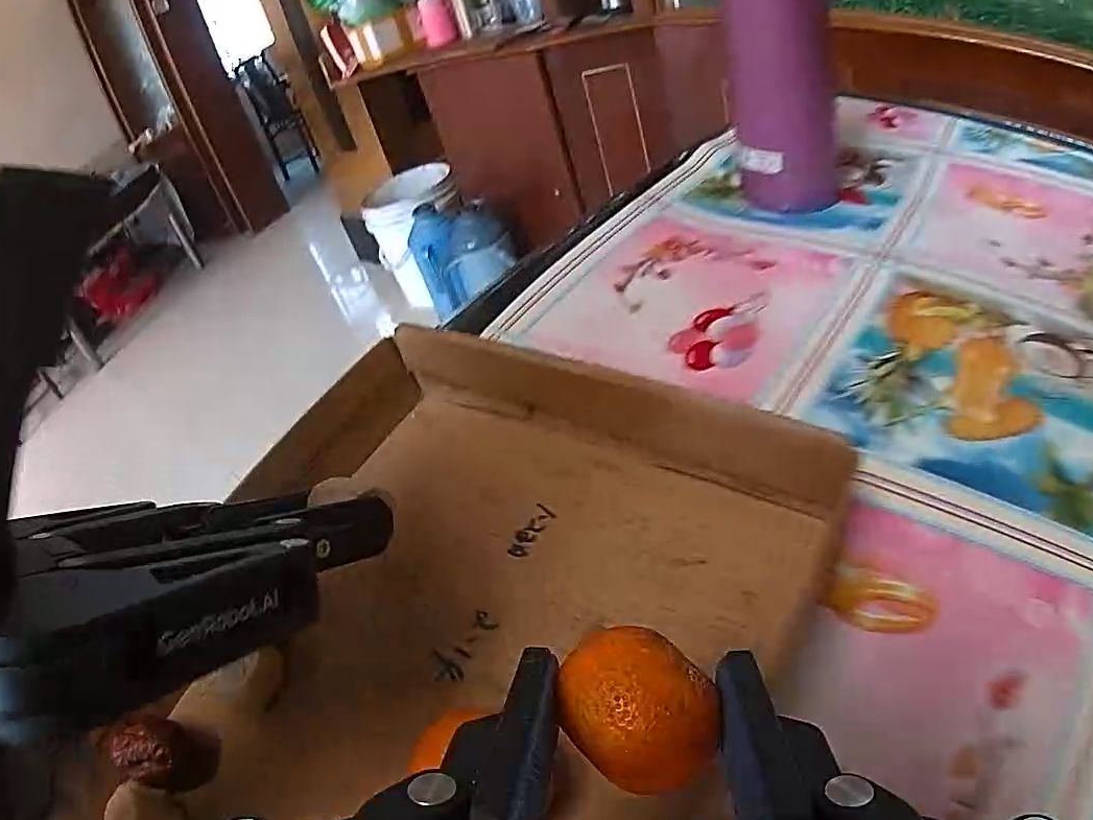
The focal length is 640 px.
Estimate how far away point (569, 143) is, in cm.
126.1
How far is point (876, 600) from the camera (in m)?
0.186
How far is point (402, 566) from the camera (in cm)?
22.3
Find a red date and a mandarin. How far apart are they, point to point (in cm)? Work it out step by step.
Red date: pixel (157, 751), depth ≈ 16.6 cm
Mandarin: pixel (637, 709), depth ≈ 10.5 cm
Difference across the image ≈ 17.5 cm
Depth difference = 16.6 − 10.5 = 6.1 cm
Total distance = √(difference across the image² + depth difference²) = √(17.5² + 6.1²) = 18.5 cm
